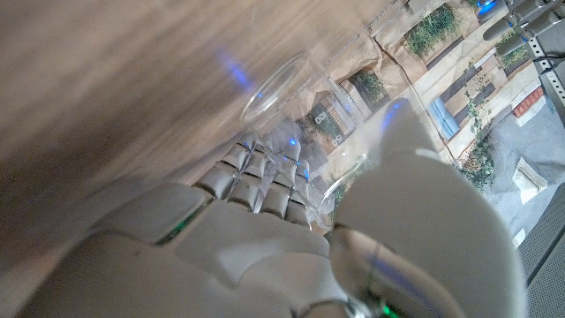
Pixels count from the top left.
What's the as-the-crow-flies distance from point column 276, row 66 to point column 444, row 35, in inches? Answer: 31.4 inches.
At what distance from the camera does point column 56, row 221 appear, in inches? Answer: 2.4 inches.
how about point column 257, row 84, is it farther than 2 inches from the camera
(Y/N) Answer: Y.
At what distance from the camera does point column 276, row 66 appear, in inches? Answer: 4.3 inches.
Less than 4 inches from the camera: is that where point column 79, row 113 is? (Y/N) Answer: Y.
